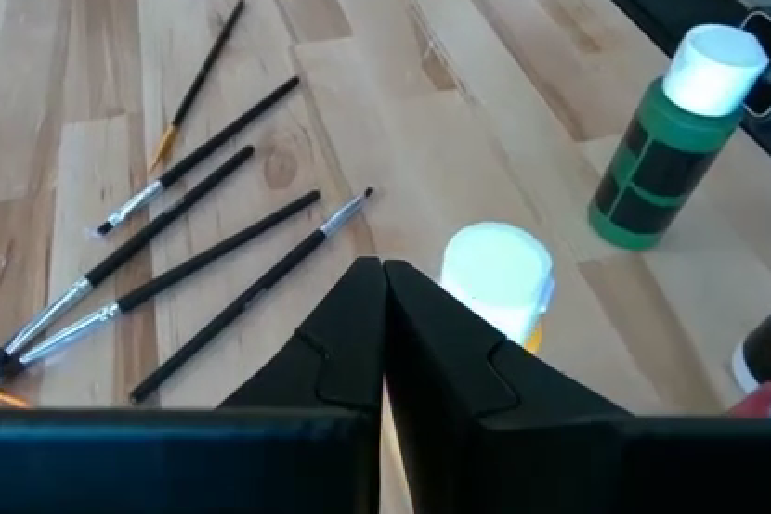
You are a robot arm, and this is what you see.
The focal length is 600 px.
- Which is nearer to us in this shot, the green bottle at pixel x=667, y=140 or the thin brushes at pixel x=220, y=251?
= green bottle
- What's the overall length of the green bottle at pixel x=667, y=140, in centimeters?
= 10.1
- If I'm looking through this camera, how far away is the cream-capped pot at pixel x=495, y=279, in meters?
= 0.143
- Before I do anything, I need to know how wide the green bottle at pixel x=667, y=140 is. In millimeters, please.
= 33
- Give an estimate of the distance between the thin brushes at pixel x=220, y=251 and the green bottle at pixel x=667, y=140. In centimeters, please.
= 18.6
